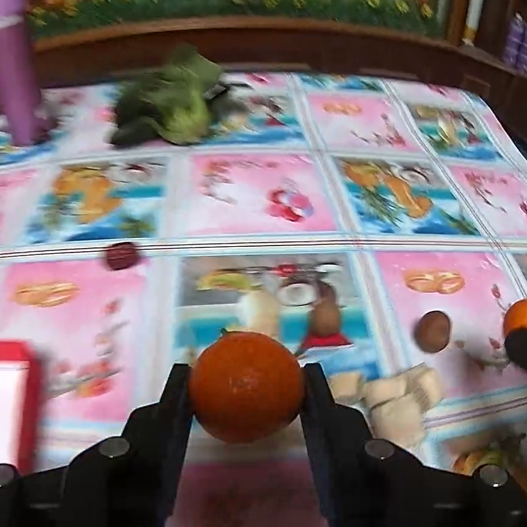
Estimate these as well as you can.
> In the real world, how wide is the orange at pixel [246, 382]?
Roughly 0.032m
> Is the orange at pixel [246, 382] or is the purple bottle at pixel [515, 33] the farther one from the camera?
The purple bottle
